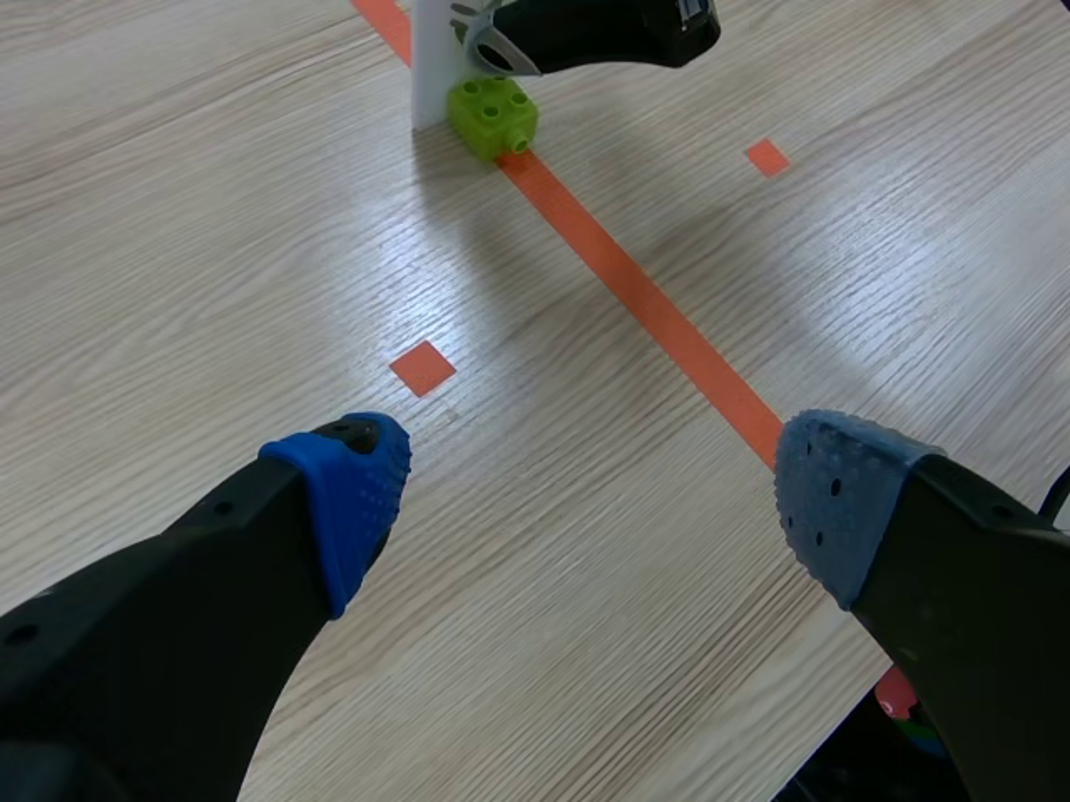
The brick is at a depth of 12 inches.
